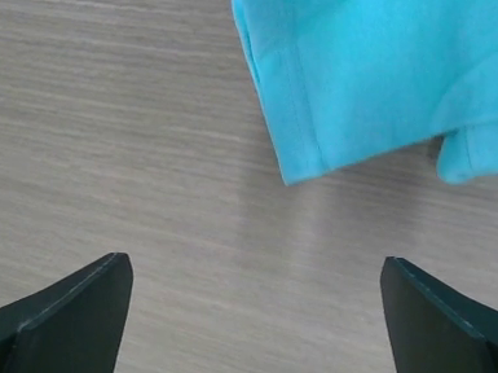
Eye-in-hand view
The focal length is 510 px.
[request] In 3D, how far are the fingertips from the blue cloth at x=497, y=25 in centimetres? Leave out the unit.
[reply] 11.8
